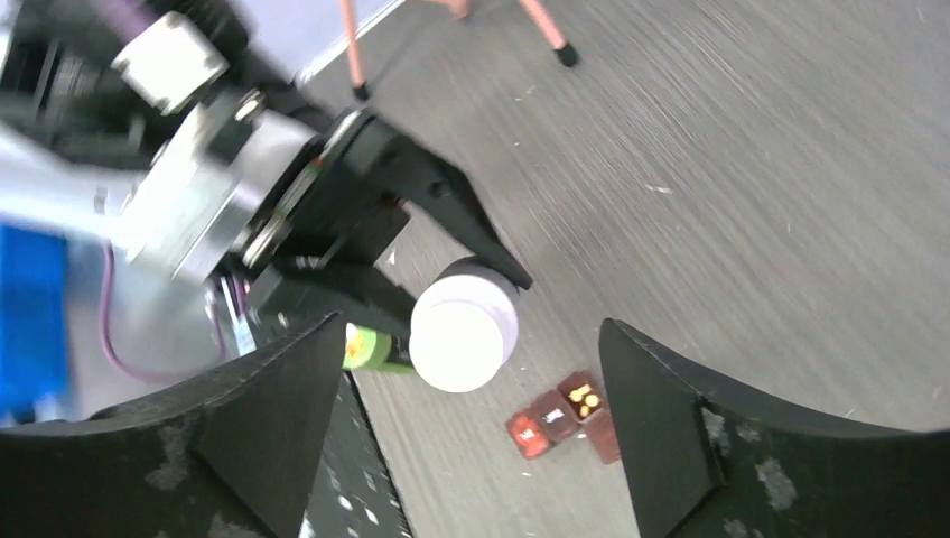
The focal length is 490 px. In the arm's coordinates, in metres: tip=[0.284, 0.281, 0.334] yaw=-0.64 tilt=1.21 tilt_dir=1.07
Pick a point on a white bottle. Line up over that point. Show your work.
White bottle: at (463, 339)
Going straight down, the gripper lands at: (596, 391)
Gap right in the image ≈ -0.021 m
Gap up in the image ≈ 0.004 m
Image right, in the arm's axes = (cos(yaw), sin(yaw)) = (cos(-0.64), sin(-0.64)) = (0.802, -0.597)
Image up, in the arm's axes = (-sin(yaw), cos(yaw)) = (0.597, 0.802)
Move = gap right × image right + gap up × image up = -0.021 × (0.802, -0.597) + 0.004 × (0.597, 0.802) = (-0.014, 0.016) m
Target = tip + move = (0.284, 0.281) + (-0.014, 0.016) = (0.270, 0.297) m
Length of the move = √((-0.014)² + 0.016²) = 0.021 m
Lined up to begin with (within 0.02 m)? 0.021 ≥ 0.02, so no
